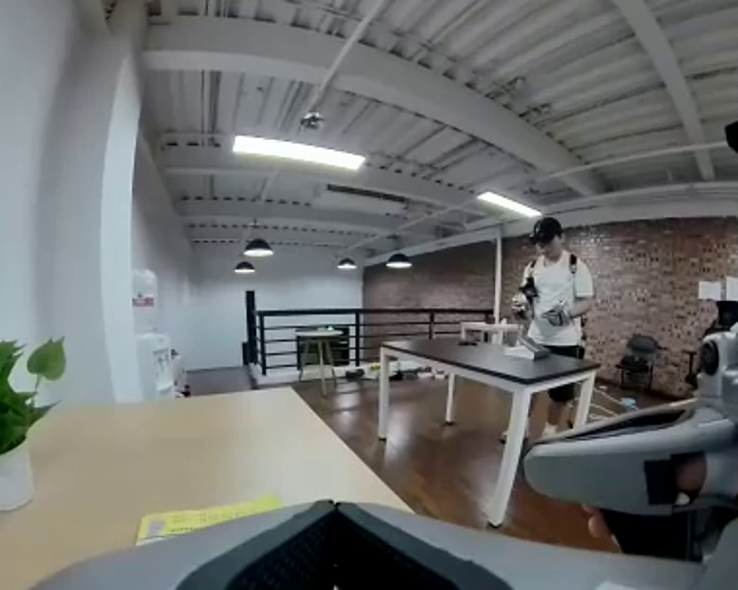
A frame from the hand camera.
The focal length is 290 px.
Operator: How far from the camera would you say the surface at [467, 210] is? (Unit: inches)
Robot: 199.6 inches
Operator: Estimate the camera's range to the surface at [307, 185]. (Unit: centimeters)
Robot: 456.6 centimeters
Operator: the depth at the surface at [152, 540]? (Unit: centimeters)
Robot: 19.8 centimeters
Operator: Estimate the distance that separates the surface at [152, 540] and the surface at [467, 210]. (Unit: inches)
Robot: 217.4 inches
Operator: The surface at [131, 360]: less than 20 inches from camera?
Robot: no
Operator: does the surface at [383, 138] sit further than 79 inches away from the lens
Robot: yes
